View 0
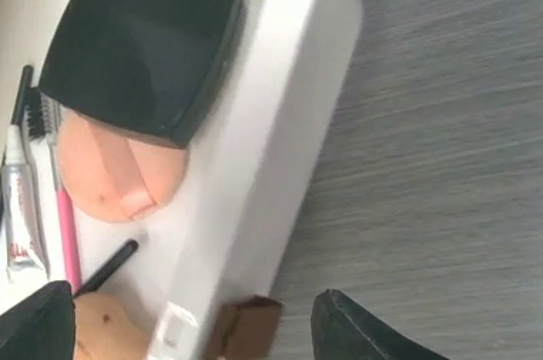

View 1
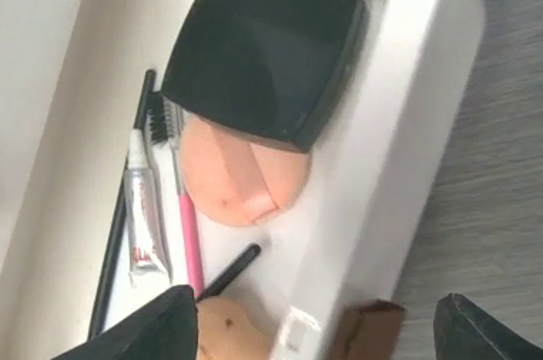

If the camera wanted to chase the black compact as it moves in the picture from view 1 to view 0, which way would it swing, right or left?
left
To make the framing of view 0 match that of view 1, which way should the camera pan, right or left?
left
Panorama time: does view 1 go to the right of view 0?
no
